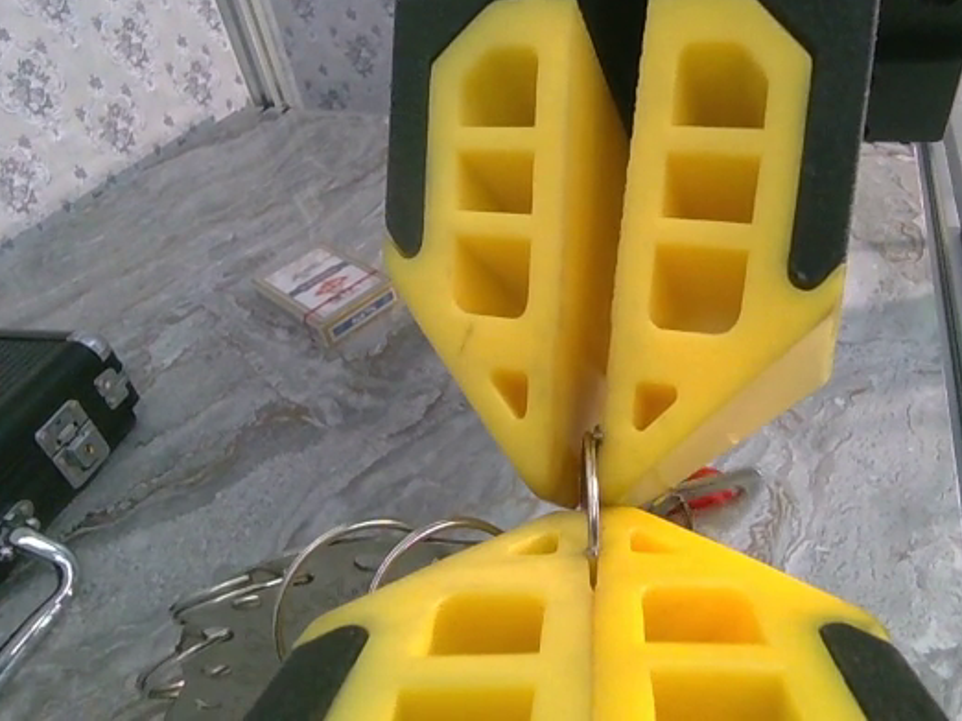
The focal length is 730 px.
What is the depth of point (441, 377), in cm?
42.5
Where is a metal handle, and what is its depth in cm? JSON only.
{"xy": [26, 541], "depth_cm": 32.1}
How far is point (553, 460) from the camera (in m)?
0.09
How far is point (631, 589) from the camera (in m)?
0.07
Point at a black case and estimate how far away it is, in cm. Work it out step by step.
Pixel: (59, 397)
Endpoints: (58, 332), (58, 511)
Apparent span = 511 - 332 = 179 px
Physical span ≈ 9.1 cm
Distance from the camera = focal length · physical span / apparent span = 730 · 9.1 / 179 = 37.1 cm
